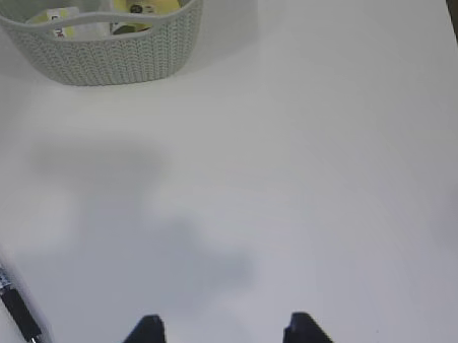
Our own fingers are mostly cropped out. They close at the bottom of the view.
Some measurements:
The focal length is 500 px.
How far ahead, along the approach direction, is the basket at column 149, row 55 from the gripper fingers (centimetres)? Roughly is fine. Around 29 centimetres forward.
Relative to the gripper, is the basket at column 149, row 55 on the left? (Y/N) Y
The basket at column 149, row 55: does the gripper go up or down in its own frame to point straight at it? Move up.
